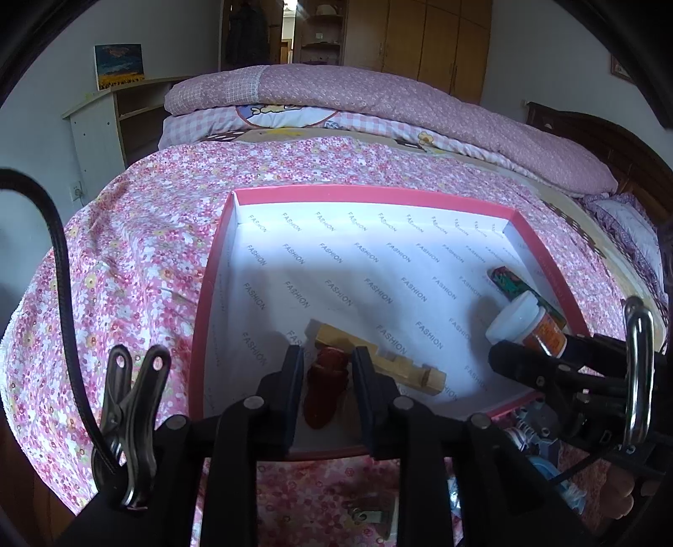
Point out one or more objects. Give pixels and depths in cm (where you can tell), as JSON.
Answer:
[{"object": "pink-rimmed box", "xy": [370, 197], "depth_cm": 20.1}, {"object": "white shelf", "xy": [97, 126]}, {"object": "notched wooden block", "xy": [404, 366], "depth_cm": 13.0}]

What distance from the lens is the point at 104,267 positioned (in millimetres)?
149

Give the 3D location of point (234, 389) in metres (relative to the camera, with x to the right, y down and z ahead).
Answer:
(-0.049, 0.054, 0.124)

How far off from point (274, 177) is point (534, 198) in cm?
54.8

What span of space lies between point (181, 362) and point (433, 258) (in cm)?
19.2

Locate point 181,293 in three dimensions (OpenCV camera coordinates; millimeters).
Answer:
(-92, 3, 147)

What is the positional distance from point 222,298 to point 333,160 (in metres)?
0.281

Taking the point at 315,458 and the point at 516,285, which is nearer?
the point at 315,458

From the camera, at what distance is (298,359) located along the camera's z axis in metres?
0.106

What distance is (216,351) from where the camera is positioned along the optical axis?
0.422ft

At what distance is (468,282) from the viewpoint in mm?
184

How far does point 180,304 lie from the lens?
140mm

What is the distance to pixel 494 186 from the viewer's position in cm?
39.4

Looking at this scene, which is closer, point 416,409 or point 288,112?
point 416,409

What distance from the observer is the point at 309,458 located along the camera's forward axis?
0.089 m

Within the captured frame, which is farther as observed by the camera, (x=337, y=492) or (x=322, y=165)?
(x=322, y=165)

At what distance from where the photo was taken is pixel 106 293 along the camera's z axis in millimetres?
139

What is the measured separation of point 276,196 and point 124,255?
5.76 inches
